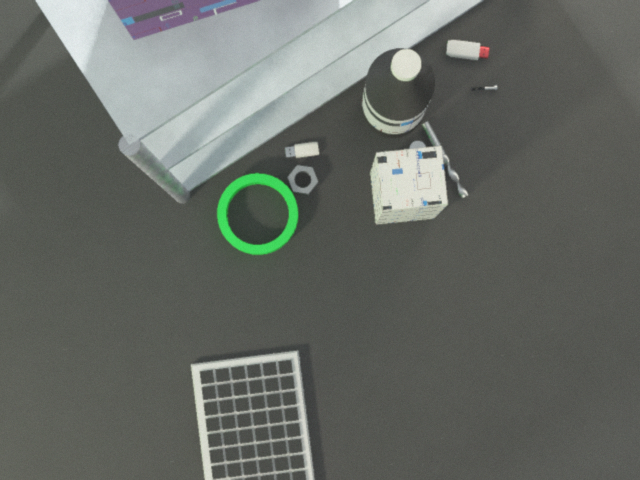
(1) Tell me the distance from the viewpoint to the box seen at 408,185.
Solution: 5.3 ft
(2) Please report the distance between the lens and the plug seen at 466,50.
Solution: 6.0 ft
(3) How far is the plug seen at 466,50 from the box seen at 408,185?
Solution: 0.9 ft
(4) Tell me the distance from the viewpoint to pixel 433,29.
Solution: 6.0 ft
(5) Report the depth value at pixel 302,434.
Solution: 5.9 ft
